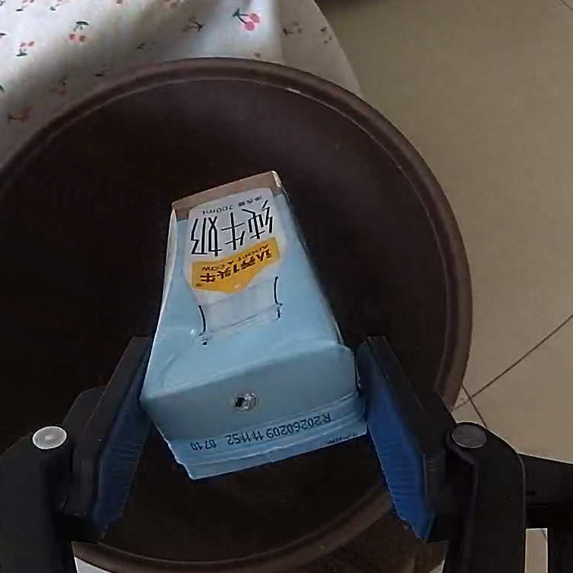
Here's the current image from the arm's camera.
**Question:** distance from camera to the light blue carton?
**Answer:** approx. 95 mm

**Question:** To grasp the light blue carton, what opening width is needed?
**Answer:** approx. 43 mm

